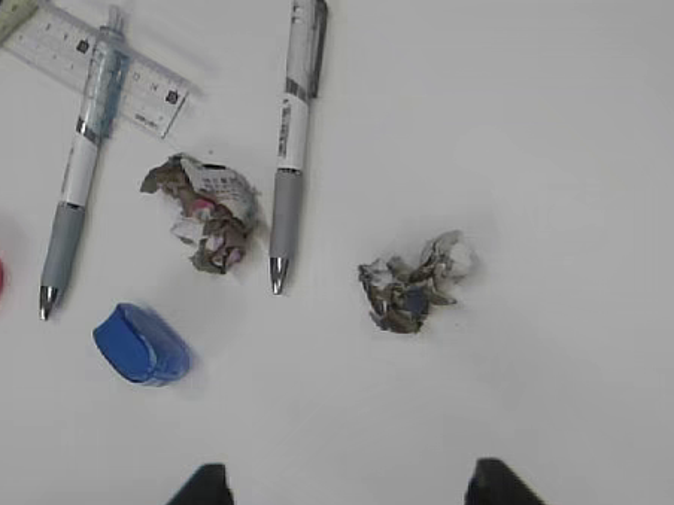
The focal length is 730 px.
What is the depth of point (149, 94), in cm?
33.8
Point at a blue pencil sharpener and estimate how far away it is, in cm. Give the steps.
Position in the image: (136, 341)
Edges: (110, 316), (175, 380)
Apparent size = sqrt((175 - 110)**2 + (380 - 316)**2) = 91 px
Real size ~ 3.9 cm
Depth = focal length * real size / apparent size = 730 * 3.9 / 91 = 31.3 cm
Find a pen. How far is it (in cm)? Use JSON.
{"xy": [293, 145], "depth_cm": 32.5}
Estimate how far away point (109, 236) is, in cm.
34.8
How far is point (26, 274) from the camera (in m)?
0.354
